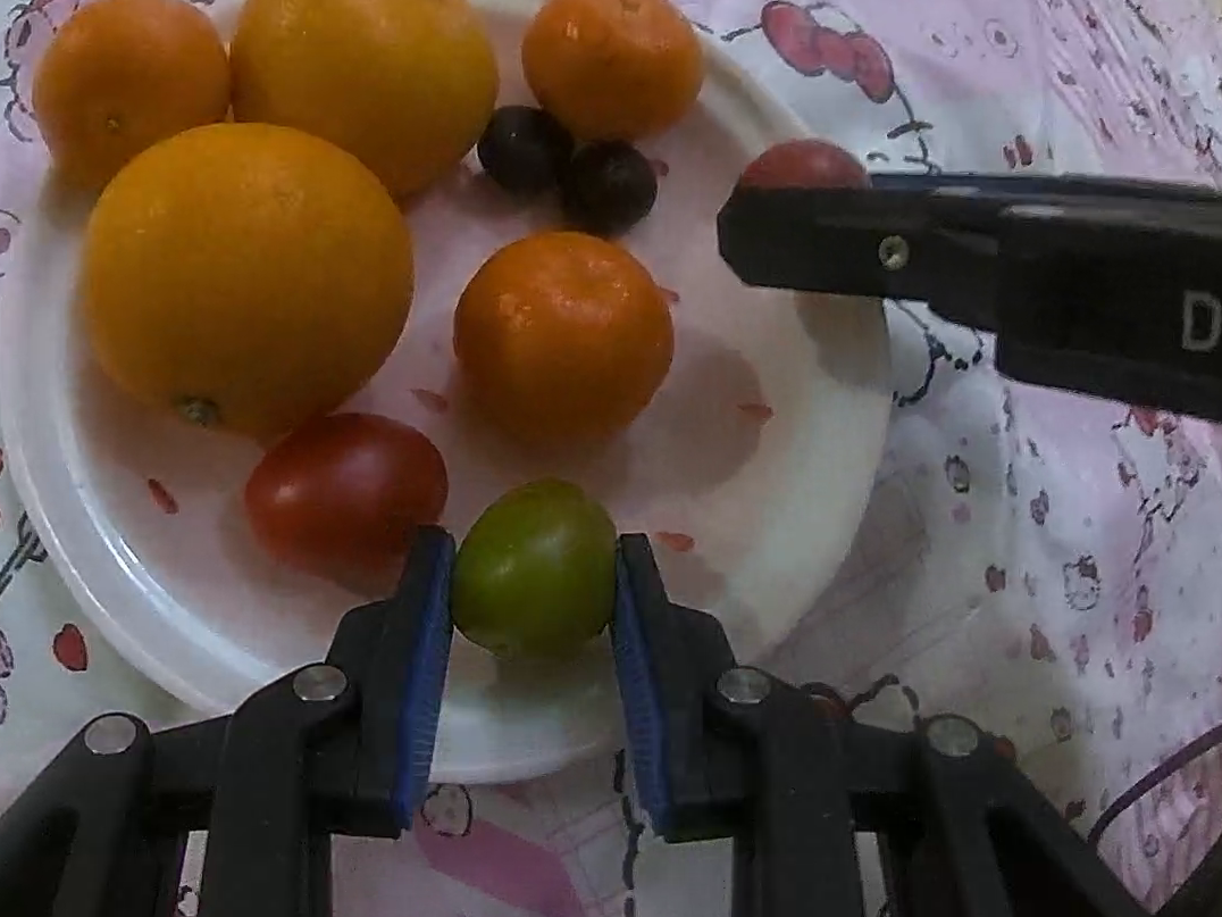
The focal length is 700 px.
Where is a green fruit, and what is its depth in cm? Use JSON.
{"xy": [533, 570], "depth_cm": 10.6}
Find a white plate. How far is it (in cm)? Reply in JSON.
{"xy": [753, 452], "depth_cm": 15.2}
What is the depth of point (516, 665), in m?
0.123
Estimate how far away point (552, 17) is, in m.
0.149
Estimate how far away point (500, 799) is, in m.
0.131
